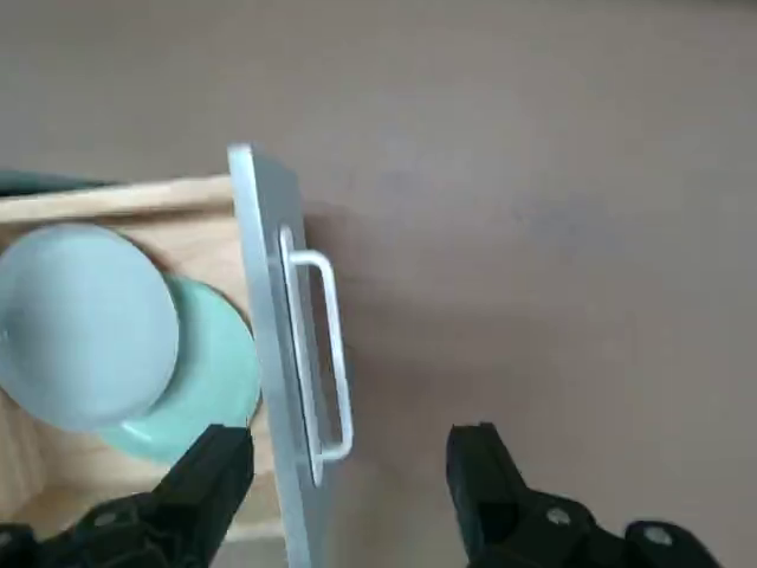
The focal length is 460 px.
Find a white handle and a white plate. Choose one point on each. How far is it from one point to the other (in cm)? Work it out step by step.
White handle: pixel (292, 259), depth ~ 34.2 cm
White plate: pixel (88, 312), depth ~ 42.4 cm
Offset across the image ~ 21.3 cm
Depth offset = 42.4 - 34.2 = 8.2 cm
Straight-line distance = sqrt(offset across the image**2 + depth offset**2) = sqrt(21.3**2 + 8.2**2) = 22.8 cm
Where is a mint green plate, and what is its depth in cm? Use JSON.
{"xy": [214, 387], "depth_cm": 45.3}
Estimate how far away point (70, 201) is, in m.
0.346
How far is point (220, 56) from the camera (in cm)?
56.8
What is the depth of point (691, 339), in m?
0.600
